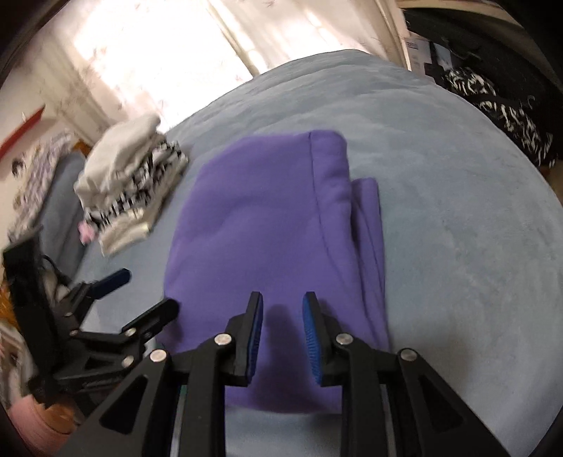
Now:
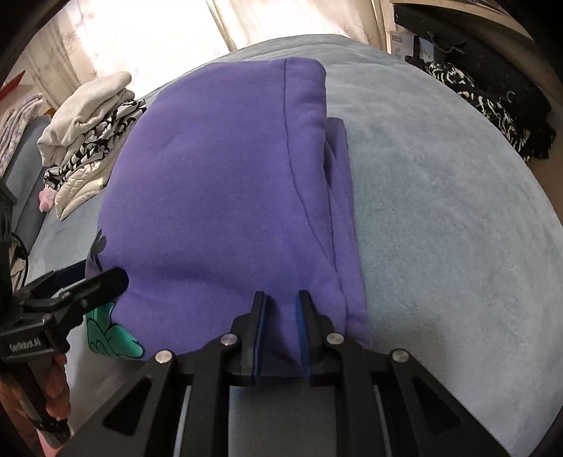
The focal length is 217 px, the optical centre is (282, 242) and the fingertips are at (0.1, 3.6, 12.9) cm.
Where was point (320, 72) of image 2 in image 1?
[341, 143]
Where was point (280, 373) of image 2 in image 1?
[310, 414]
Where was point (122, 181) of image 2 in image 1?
[182, 255]
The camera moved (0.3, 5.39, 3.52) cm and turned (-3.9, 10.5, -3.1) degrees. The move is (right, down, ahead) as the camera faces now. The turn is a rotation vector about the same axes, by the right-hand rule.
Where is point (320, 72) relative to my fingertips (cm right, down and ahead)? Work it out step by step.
In image 1: (341, 143)
Lens distortion: too large to triangulate
Estimated depth ≈ 15.8 cm
Right of the camera ≈ 3.7 cm
Down from the camera ≈ -16.4 cm
From the fingertips = (right, down, depth) - fingertips = (3.7, -16.4, 15.8) - (0.1, 3.6, 12.9) = (3.6, -20.0, 2.9) cm
Between the fingers? no
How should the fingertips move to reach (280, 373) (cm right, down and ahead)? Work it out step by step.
In image 1: (310, 414)
Lens distortion: too large to triangulate
Estimated depth ≈ 10.9 cm
Right of the camera ≈ -0.1 cm
Down from the camera ≈ 7.6 cm
From the fingertips = (right, down, depth) - fingertips = (-0.1, 7.6, 10.9) - (0.1, 3.6, 12.9) = (-0.2, 4.0, -2.0) cm
Between the fingers? no
